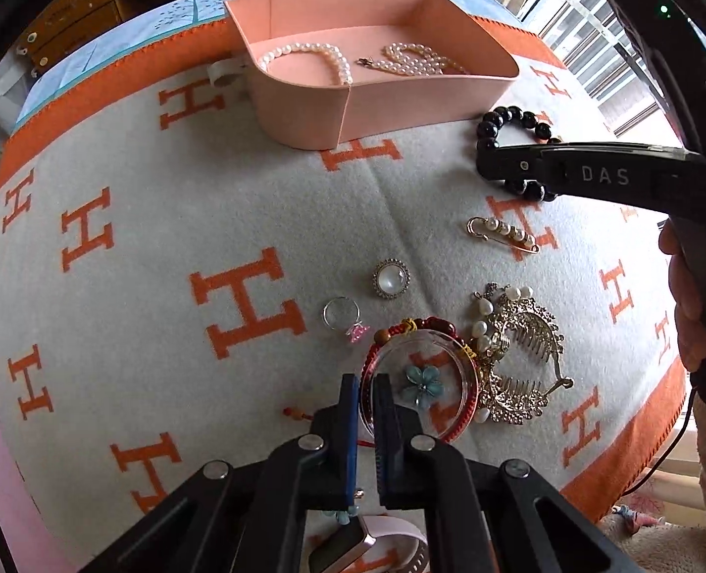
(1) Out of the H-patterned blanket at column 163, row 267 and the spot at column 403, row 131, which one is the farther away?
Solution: The spot at column 403, row 131 is further away.
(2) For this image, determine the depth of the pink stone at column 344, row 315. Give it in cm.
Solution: It's roughly 14.3 cm from the lens.
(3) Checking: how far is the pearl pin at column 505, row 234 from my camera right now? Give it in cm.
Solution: Approximately 16.5 cm.
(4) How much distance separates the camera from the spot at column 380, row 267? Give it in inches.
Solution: The spot at column 380, row 267 sits about 5.7 in away.
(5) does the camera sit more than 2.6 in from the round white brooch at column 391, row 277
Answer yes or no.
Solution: yes
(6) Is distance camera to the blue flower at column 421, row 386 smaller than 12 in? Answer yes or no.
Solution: yes
